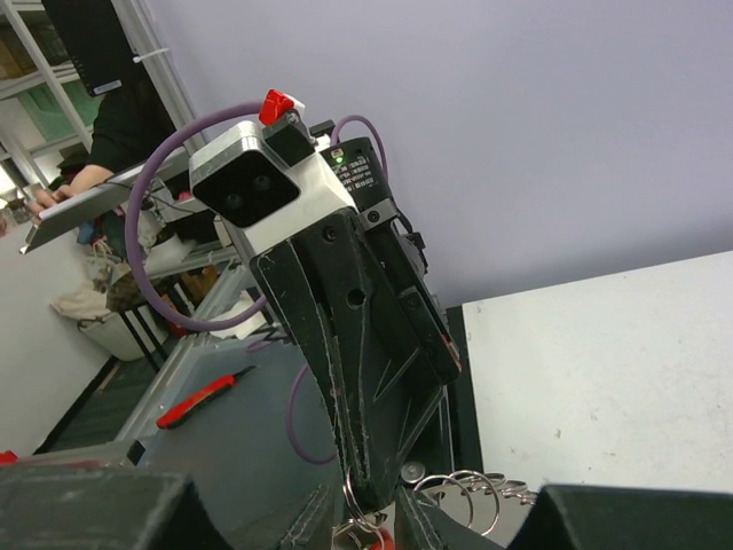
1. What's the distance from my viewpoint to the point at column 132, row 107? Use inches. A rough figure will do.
approx. 44 inches
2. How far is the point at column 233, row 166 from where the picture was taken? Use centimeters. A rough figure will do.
approx. 20 centimeters
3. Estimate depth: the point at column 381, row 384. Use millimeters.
approx. 178 millimeters
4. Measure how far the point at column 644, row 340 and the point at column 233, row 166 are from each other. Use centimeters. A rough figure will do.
approx. 61 centimeters
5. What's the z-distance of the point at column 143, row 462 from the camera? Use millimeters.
approx. 715 millimeters
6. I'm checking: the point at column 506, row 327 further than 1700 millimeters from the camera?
no
